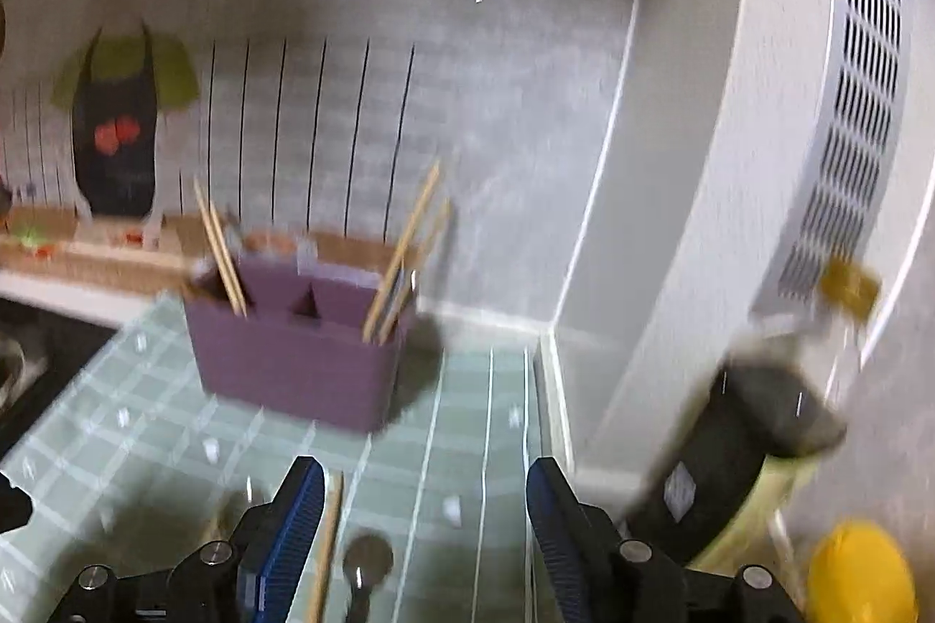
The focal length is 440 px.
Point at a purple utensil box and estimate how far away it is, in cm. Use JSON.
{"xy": [299, 357], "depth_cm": 32.9}
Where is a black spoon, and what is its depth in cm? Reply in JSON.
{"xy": [366, 565], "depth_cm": 27.2}
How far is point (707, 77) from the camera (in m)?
0.165
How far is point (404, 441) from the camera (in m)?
0.373
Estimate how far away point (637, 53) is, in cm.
27.2
